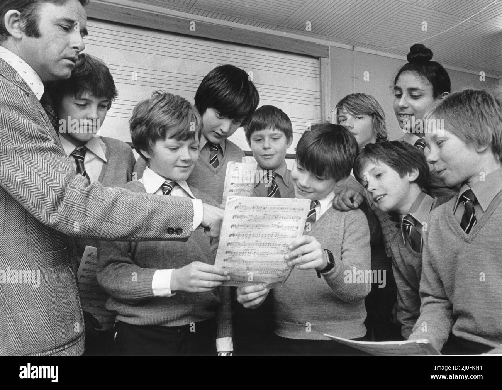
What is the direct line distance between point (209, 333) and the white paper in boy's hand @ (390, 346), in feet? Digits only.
1.9
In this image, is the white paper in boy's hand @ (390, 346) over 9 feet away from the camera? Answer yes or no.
No
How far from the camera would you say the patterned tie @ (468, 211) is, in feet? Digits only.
4.8
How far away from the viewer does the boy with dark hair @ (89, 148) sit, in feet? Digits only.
5.6
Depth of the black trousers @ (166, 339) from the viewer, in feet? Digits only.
4.9
